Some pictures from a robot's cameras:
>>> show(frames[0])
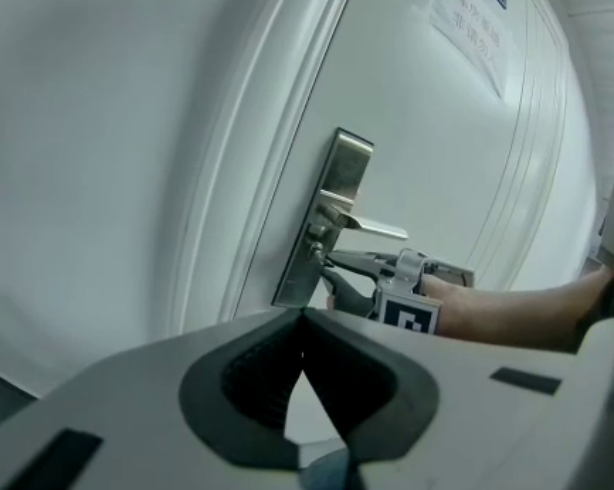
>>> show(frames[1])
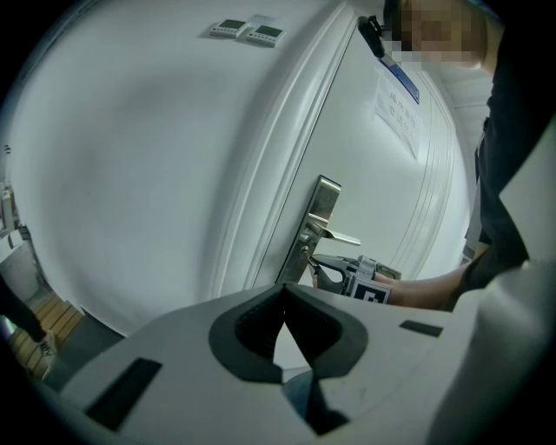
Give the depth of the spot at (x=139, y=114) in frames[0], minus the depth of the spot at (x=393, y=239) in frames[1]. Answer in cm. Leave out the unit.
-24.5
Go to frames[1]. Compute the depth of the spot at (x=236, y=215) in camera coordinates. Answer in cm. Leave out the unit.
27.0
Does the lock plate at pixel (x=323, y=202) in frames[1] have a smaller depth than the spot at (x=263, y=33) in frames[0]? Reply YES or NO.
NO.
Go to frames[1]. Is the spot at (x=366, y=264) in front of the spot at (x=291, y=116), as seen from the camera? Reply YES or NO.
YES.
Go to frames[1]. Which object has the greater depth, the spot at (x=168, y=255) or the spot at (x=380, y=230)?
spot at (x=380, y=230)
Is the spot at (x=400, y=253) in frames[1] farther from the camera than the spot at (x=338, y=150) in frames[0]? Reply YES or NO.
YES.
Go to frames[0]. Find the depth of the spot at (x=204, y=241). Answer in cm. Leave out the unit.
29.5
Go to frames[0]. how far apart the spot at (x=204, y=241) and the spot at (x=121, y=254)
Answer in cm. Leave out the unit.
14.8
